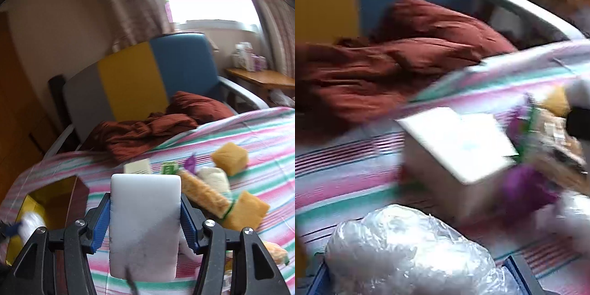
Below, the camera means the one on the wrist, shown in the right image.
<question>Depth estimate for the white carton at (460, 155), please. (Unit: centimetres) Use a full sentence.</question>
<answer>The z-distance from the camera to the white carton at (460, 155) is 27.7 cm.</answer>
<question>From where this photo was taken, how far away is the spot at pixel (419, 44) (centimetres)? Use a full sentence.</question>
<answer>The distance between the lens and the spot at pixel (419, 44) is 45.4 cm.</answer>
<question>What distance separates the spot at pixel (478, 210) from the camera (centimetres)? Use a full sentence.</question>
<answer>In camera coordinates, the spot at pixel (478, 210) has a depth of 28.8 cm.</answer>
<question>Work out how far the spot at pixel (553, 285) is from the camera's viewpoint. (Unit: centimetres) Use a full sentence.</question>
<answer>Seen from the camera, the spot at pixel (553, 285) lies at a depth of 23.9 cm.</answer>
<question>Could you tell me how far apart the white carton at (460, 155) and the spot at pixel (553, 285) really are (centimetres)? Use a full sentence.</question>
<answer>A string stretched from the white carton at (460, 155) to the spot at pixel (553, 285) would measure 13.2 cm.</answer>
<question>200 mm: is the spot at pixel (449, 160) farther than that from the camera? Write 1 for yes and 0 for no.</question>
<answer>1</answer>
